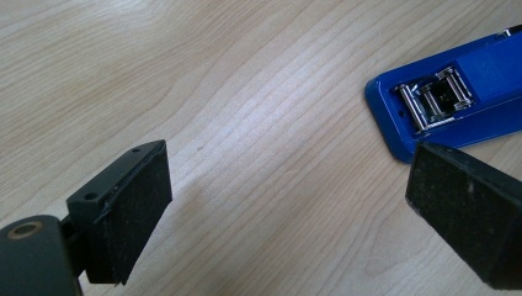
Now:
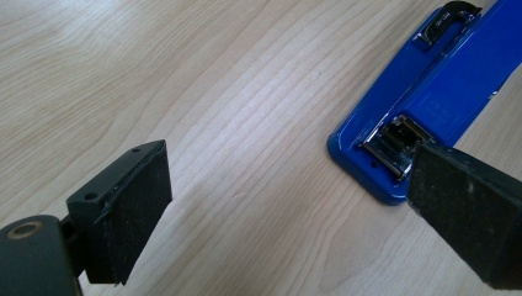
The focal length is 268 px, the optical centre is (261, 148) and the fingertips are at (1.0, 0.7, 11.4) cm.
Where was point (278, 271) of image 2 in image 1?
[324, 251]
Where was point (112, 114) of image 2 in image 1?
[171, 79]
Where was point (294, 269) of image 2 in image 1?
[341, 250]
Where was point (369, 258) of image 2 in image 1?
[416, 248]
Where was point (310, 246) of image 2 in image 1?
[358, 229]
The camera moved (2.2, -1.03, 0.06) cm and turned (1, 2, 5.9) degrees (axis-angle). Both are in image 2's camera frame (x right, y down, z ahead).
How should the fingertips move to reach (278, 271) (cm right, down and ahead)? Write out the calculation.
Same point in image 1: (324, 251)
Lens distortion: small
With the camera's turn undone = (324, 251) rotated by (-1, -2, -5.9) degrees = (325, 249)
Parallax in x = 325 - 278 = 47 px
Pixels from centre = 325 - 261 = 64 px
Depth = (focal length * move right - pixels from centre * move ahead) / parallax = (268 * 2.2 - 64 * 0.06) / 47 = (589.6 - 3.84) / 47 = 585.76 / 47 = 12.5 cm
Right of the camera = (x - centre x) * depth / focal length = (278 - 261) * 12.5 / 268 = 0.8 cm
Down from the camera = (y - centre y) * depth / focal length = (271 - 148) * 12.5 / 268 = 5.7 cm
From the fingertips = (right, down, depth) - fingertips = (0.8, 5.7, 12.5) - (1.0, 0.7, 11.4) = (-0.2, 5.0, 1.1) cm
Is that point where the fingertips would close? no
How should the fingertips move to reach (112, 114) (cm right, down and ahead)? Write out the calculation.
Same point in image 1: (171, 79)
Lens distortion: small
With the camera's turn undone = (171, 79) rotated by (-1, -2, -5.9) degrees = (154, 93)
Parallax in x = 154 - 112 = 42 px
Pixels from centre = 154 - 261 = -107 px
Depth = (focal length * move right - pixels from centre * move ahead) / parallax = (268 * 2.2 - (-107) * 0.06) / 42 = (589.6 - (-6.42)) / 42 = 596.02 / 42 = 14.2 cm
Right of the camera = (x - centre x) * depth / focal length = (112 - 261) * 14.2 / 268 = -7.9 cm
Down from the camera = (y - centre y) * depth / focal length = (114 - 148) * 14.2 / 268 = -1.8 cm
From the fingertips = (right, down, depth) - fingertips = (-7.9, -1.8, 14.2) - (1.0, 0.7, 11.4) = (-8.9, -2.5, 2.8) cm
Is that point where the fingertips would close? no
